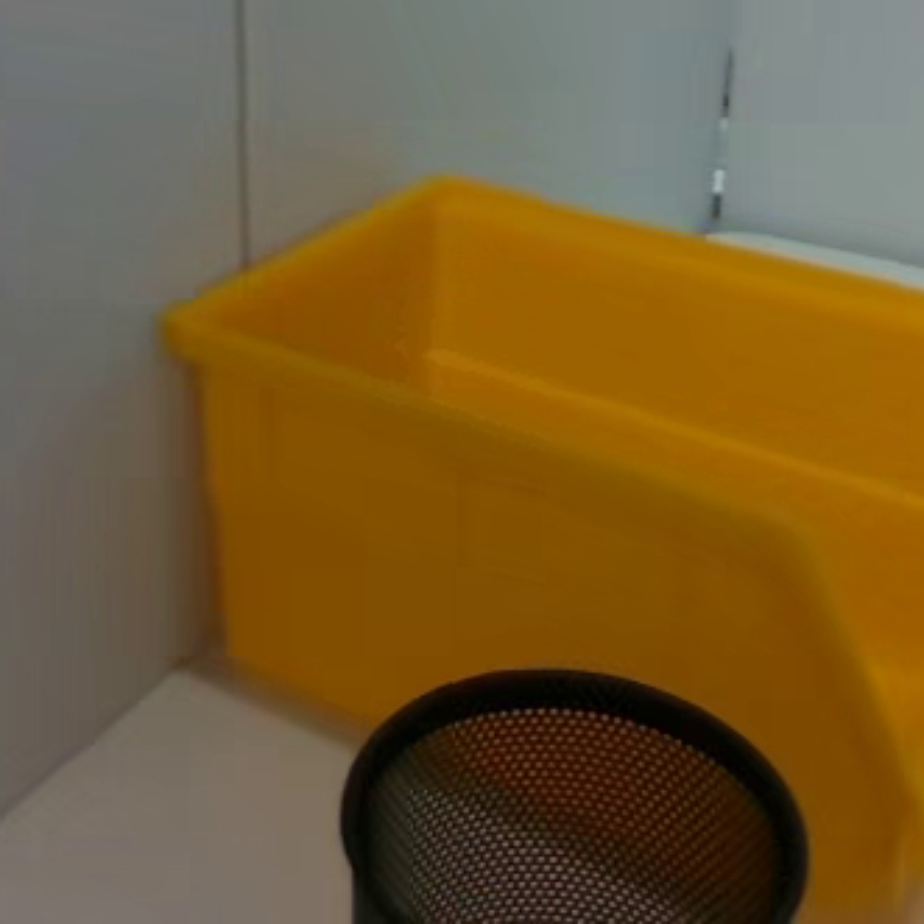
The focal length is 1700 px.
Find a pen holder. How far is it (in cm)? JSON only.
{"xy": [573, 813], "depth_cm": 35.3}
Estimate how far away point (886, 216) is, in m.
0.82
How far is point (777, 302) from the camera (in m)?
0.50
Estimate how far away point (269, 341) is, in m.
0.49
